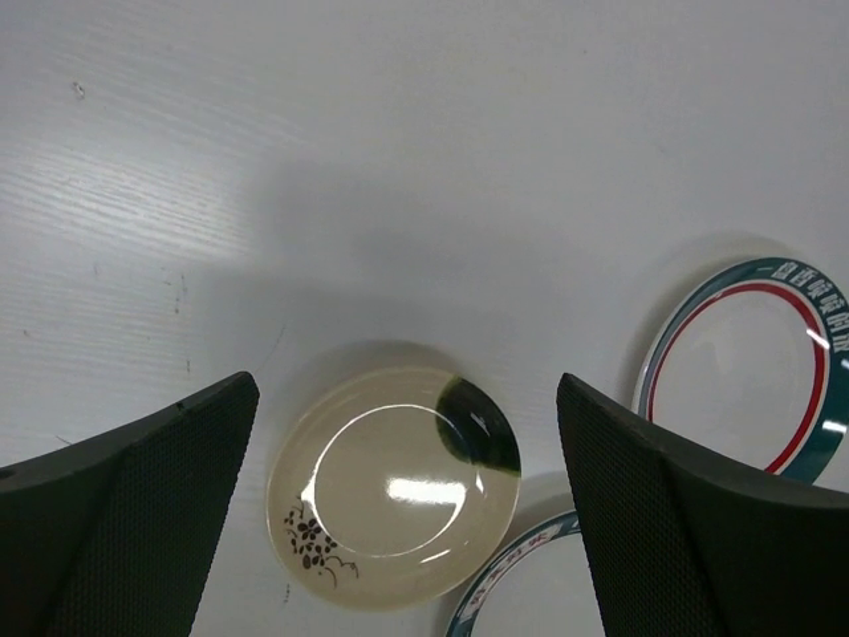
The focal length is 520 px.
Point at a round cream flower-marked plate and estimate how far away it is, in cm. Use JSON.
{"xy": [393, 483], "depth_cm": 30.8}
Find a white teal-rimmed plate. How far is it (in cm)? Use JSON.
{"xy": [535, 589], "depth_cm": 35.1}
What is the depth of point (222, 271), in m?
0.27
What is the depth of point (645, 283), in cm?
33.7
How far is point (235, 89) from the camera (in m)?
0.25
